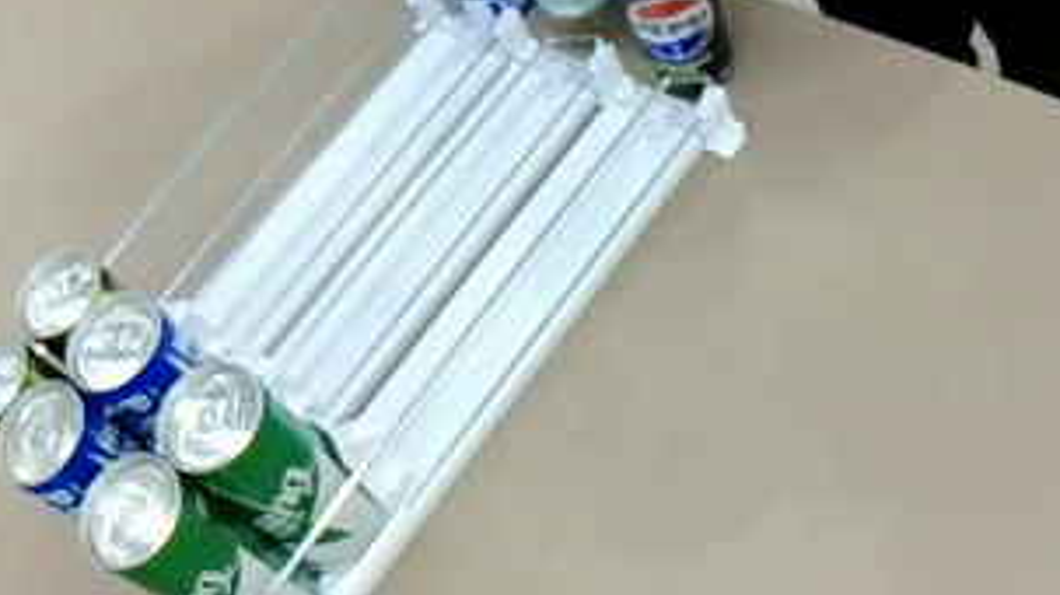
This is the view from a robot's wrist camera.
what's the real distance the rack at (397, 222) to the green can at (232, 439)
23.6 cm
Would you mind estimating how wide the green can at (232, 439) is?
5.2 cm
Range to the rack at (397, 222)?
71.9 cm
